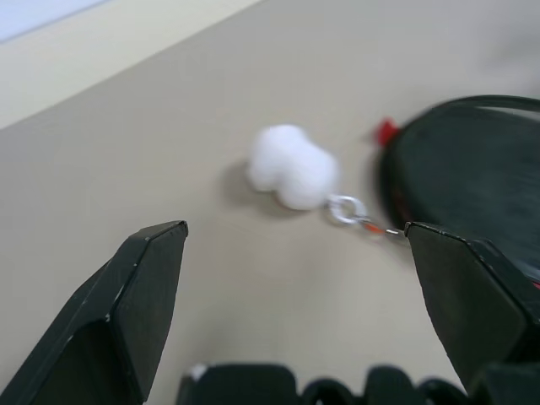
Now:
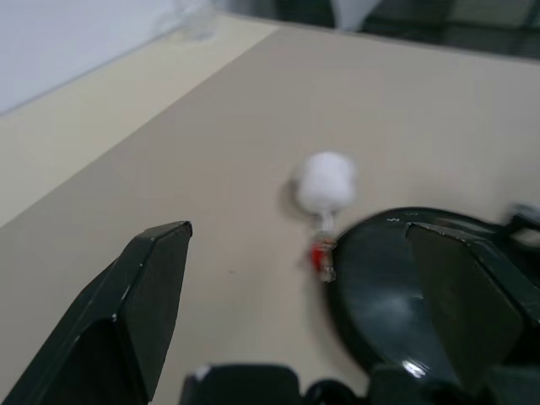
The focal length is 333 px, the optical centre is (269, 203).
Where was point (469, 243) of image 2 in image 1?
on the gripper
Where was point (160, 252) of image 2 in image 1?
on the gripper
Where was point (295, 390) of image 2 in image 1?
on the gripper
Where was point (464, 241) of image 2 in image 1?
on the gripper
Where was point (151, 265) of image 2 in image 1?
on the gripper
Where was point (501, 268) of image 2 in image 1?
on the gripper
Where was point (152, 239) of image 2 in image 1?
on the gripper
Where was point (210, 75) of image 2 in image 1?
out of view
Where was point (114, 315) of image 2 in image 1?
on the gripper
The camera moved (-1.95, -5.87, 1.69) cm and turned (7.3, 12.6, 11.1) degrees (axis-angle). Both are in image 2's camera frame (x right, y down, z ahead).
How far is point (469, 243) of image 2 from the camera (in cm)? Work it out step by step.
Same point in image 1: it moves with the camera, so can't triangulate
Estimated depth ≈ 7.5 cm
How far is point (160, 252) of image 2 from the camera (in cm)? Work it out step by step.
Same point in image 1: it moves with the camera, so can't triangulate
Estimated depth ≈ 7.7 cm
